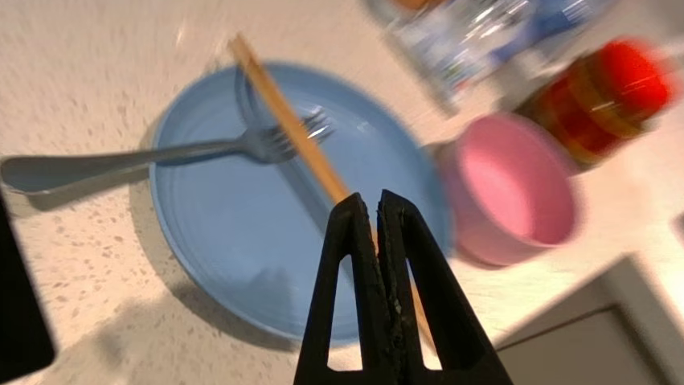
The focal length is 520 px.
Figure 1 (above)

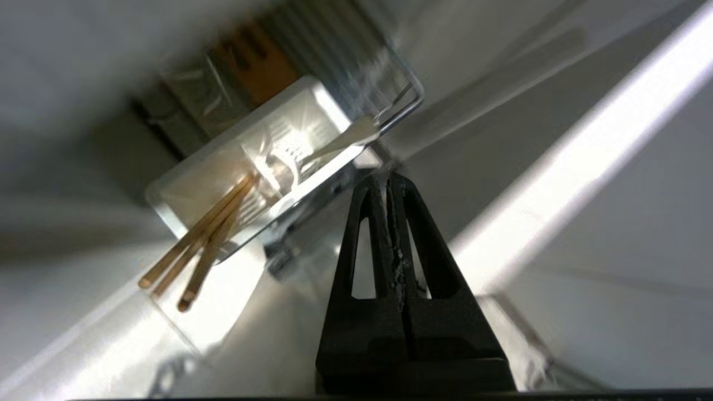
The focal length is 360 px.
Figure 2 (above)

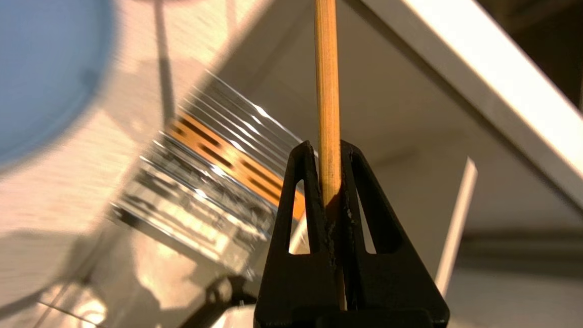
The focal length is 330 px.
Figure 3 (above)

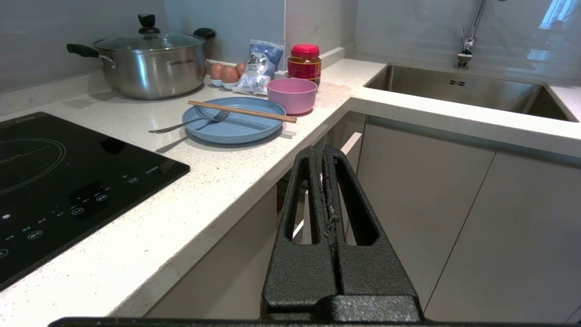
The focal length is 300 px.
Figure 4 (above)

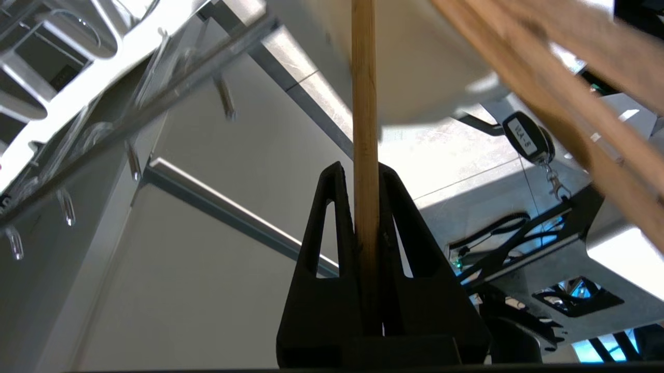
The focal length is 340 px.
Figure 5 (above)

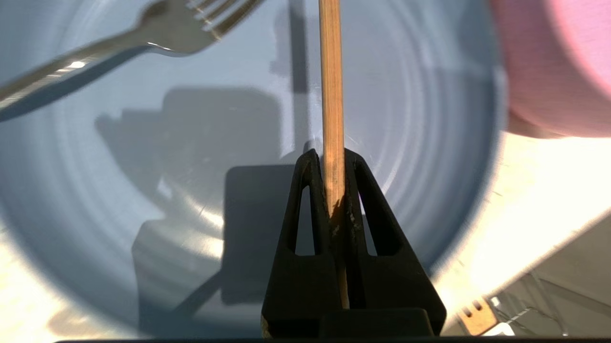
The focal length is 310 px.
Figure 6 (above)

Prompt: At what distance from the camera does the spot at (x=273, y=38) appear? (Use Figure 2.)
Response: 32.9 cm.

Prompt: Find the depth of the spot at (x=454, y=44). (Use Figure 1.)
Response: 46.7 cm.

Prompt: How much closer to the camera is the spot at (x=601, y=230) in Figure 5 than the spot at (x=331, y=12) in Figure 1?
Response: 23.3 cm.

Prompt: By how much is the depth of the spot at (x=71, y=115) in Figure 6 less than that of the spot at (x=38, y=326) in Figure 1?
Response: 11.7 cm.

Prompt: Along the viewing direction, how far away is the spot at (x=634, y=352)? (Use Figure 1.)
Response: 53.2 cm.

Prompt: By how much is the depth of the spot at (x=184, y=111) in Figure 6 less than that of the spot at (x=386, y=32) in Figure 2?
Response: 21.9 cm.

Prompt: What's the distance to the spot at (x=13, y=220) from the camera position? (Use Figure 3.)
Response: 19.3 cm.

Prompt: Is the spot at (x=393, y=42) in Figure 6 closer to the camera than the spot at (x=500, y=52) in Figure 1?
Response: Yep.

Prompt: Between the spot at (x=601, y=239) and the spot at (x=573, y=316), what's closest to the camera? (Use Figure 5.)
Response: The spot at (x=601, y=239).

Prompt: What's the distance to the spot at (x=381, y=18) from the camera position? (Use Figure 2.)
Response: 35.0 cm.

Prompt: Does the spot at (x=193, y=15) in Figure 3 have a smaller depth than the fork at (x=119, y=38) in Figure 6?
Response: Nope.

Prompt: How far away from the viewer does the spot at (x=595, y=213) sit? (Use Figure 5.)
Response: 26.9 cm.

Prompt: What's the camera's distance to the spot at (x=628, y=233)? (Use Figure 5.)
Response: 24.2 cm.

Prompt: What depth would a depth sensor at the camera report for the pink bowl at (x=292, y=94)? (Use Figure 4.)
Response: 62.3 cm.

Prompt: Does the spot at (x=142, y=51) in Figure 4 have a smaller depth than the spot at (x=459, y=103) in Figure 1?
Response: Nope.

